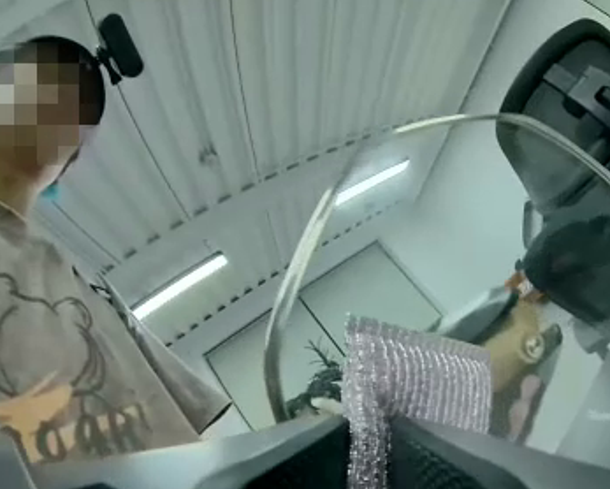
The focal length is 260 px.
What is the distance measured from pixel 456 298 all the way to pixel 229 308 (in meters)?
3.846

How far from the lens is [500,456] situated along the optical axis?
45 millimetres

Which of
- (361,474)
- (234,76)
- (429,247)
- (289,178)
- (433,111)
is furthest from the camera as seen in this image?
(429,247)

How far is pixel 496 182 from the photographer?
3002 mm

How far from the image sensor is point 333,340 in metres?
3.907

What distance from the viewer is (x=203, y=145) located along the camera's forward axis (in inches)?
78.65

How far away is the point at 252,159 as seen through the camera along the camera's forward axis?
2377 millimetres

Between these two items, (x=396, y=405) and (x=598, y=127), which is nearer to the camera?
(x=396, y=405)

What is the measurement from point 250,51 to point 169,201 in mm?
1256

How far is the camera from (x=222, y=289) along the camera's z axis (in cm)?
362.3

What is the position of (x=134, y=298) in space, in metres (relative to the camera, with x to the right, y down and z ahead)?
(-1.793, 0.494, 2.646)

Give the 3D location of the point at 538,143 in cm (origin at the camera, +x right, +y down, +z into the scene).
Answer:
(34.0, -17.2, 29.9)

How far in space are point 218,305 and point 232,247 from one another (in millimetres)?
1201

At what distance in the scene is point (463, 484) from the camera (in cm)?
4.4

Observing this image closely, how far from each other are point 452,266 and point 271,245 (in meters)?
3.142

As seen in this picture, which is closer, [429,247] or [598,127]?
[598,127]

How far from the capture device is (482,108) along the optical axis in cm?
280.0
